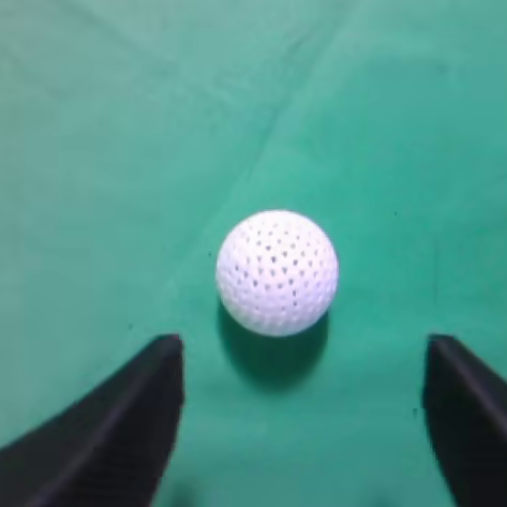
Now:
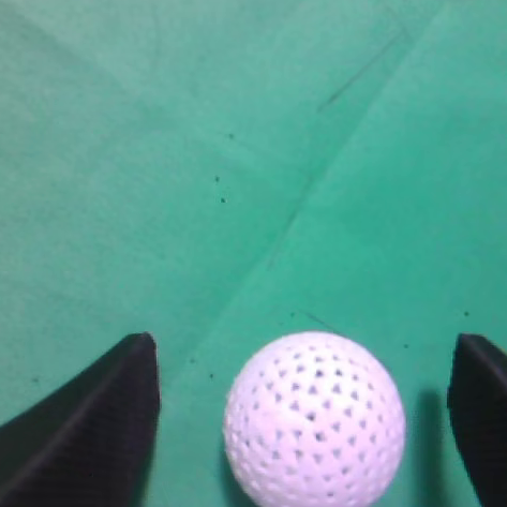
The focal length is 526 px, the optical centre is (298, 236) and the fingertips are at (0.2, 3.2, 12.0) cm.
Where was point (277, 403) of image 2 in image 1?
[248, 242]
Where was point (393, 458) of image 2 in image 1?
[328, 283]
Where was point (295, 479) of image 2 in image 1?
[259, 288]
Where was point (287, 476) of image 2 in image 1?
[254, 287]
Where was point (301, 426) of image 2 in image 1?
[262, 253]
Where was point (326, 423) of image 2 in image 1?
[278, 251]
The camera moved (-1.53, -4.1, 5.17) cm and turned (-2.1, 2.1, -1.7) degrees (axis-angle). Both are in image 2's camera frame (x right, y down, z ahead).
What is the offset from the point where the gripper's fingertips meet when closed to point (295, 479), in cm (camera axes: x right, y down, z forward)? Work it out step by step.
In image 1: (259, 288)
Lens distortion: small
Without the rotation = (259, 288) rotated by (2.1, -2.1, 1.7) degrees = (238, 267)
Shift in y = 267 − 479 = -212 px
Pixels from centre = 267 − 236 = 31 px
Depth = (focal length × move down − pixels from centre × move ahead) / shift = (526 × (-4.1) − 31 × 5.17) / (-212) = (-2156.6 − 160.27) / (-212) = -2316.87 / (-212) = 10.9 cm
Right of the camera = (x − centre x) × depth / focal length = (295 − 298) × 10.9 / 526 = -0.1 cm
Down from the camera = (y − centre y) × depth / focal length = (479 − 236) × 10.9 / 526 = 5.0 cm
Offset = (right, down, depth) − fingertips = (-0.1, 5.0, 10.9) − (0.2, 3.2, 12.0) = (-0.3, 1.8, -1.1) cm
Would the fingertips close on that exact spot? maybe
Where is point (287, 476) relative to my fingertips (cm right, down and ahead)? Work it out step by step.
In image 1: (254, 287)
Lens distortion: small
Without the rotation = (254, 287) rotated by (2.1, -2.1, 1.7) degrees = (233, 266)
Shift in y = 266 − 476 = -210 px
Pixels from centre = 266 − 236 = 30 px
Depth = (focal length × move down − pixels from centre × move ahead) / shift = (526 × (-4.1) − 30 × 5.17) / (-210) = (-2156.6 − 155.1) / (-210) = -2311.7 / (-210) = 11.0 cm
Right of the camera = (x − centre x) × depth / focal length = (287 − 298) × 11.0 / 526 = -0.2 cm
Down from the camera = (y − centre y) × depth / focal length = (476 − 236) × 11.0 / 526 = 5.0 cm
Offset = (right, down, depth) − fingertips = (-0.2, 5.0, 11.0) − (0.2, 3.2, 12.0) = (-0.4, 1.8, -1.0) cm
Would the fingertips close on that exact spot? maybe
